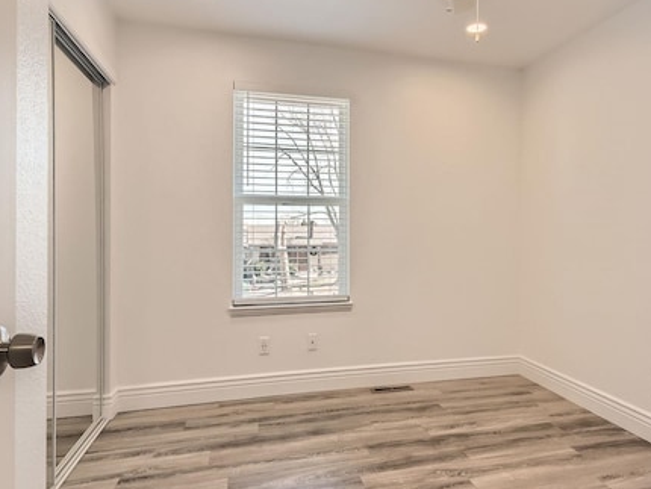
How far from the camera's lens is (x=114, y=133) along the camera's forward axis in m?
2.80

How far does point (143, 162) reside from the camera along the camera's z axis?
114 inches

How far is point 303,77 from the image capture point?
3.06m

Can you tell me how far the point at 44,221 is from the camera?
1224mm

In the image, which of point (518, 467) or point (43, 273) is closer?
point (43, 273)

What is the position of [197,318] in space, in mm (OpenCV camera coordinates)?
(-837, 497, 2964)

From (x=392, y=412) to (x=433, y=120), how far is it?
2140 millimetres

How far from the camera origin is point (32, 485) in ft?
3.75

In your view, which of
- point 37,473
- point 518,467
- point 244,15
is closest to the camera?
point 37,473

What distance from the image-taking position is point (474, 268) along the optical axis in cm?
330

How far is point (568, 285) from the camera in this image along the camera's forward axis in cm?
283

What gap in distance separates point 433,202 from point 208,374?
2.04m

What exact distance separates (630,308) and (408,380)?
5.23ft

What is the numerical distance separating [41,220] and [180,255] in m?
1.74

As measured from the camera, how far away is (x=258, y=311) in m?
3.02

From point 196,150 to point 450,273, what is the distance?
6.72 feet

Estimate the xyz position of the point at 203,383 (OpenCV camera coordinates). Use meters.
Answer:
(-0.80, 0.94, 2.98)

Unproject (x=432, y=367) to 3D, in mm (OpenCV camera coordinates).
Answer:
(843, 954, 3245)

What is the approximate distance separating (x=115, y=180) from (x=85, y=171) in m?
0.33

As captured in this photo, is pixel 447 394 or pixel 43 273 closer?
pixel 43 273

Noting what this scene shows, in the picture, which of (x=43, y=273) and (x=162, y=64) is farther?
(x=162, y=64)

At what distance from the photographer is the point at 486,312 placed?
3.32 m

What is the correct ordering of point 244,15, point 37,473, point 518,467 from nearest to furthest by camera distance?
point 37,473
point 518,467
point 244,15
